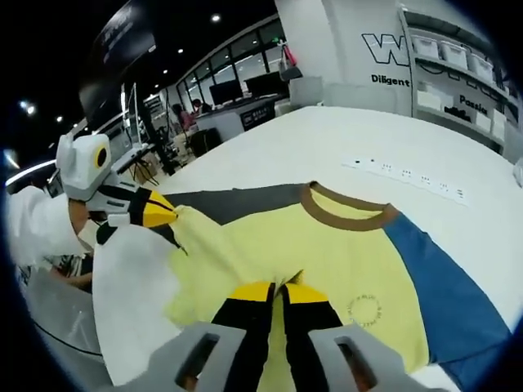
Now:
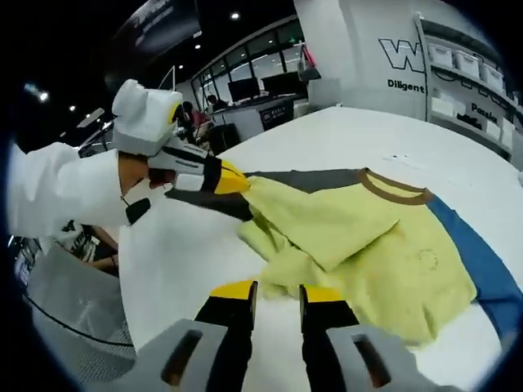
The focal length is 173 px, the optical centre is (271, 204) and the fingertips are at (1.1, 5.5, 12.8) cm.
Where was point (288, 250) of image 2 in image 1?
[197, 286]
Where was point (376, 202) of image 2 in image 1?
[313, 230]
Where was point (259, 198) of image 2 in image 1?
[182, 229]
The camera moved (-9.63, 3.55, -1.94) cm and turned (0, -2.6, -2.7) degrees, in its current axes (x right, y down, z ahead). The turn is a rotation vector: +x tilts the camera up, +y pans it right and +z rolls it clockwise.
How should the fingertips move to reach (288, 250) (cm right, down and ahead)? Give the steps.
Same point in image 1: (197, 286)
Lens distortion: too large to triangulate
Depth by eye ≈ 18.1 cm
Right of the camera ≈ 1.9 cm
Down from the camera ≈ 5.0 cm
Offset = (right, down, depth) − fingertips = (1.9, 5.0, 18.1) − (1.1, 5.5, 12.8) = (0.8, -0.5, 5.3) cm
Between the fingers? no
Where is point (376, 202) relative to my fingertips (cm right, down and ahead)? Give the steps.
Same point in image 1: (313, 230)
Lens distortion: too large to triangulate
Depth by eye ≈ 22.0 cm
Right of the camera ≈ 15.4 cm
Down from the camera ≈ -0.2 cm
Offset = (right, down, depth) − fingertips = (15.4, -0.2, 22.0) − (1.1, 5.5, 12.8) = (14.3, -5.7, 9.2) cm
Between the fingers? no
